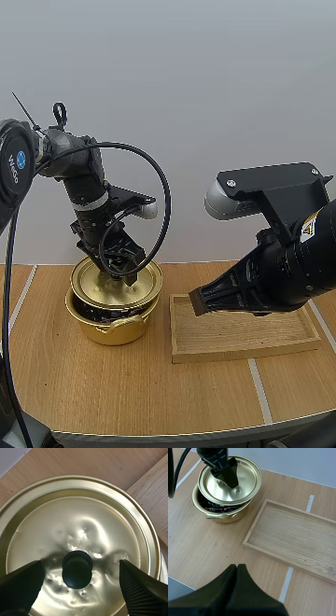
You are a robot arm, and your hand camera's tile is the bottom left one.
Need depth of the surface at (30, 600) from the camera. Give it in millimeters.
112 millimeters.

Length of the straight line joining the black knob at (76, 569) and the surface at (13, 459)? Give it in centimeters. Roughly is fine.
About 20 centimeters.

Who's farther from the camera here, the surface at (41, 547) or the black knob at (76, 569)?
The more distant is the surface at (41, 547).

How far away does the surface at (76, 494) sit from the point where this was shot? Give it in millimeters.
Its depth is about 133 millimeters.

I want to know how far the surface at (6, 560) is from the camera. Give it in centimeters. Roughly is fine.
It's 14 centimeters away.

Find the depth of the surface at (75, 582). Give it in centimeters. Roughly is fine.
Its depth is about 11 centimeters.

